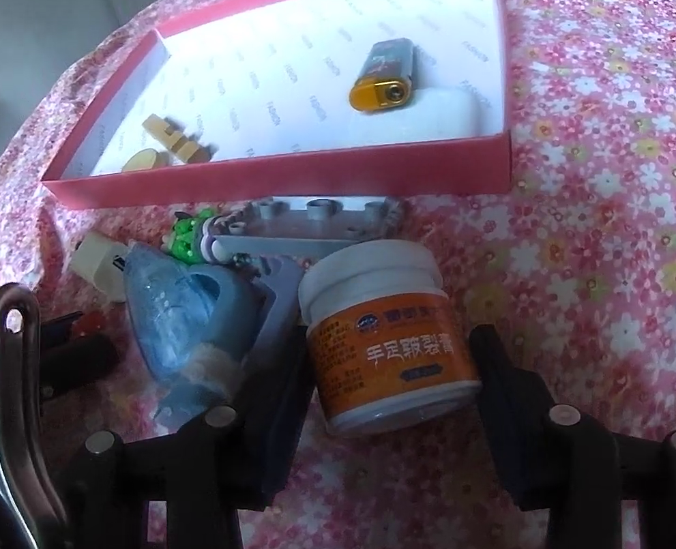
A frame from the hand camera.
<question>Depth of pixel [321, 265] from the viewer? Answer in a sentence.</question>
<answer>The estimated depth of pixel [321, 265] from the camera is 10.9 centimeters.</answer>
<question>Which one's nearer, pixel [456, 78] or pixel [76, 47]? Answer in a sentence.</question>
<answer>Pixel [456, 78] and pixel [76, 47] differ in depth, and the closer of them is pixel [456, 78].</answer>
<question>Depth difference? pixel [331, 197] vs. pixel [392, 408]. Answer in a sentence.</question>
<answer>Subtracting the depth of pixel [392, 408] from that of pixel [331, 197] gives 8.0 centimeters.</answer>
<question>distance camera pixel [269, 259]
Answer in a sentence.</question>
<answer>In camera coordinates, pixel [269, 259] has a depth of 16.0 centimeters.</answer>
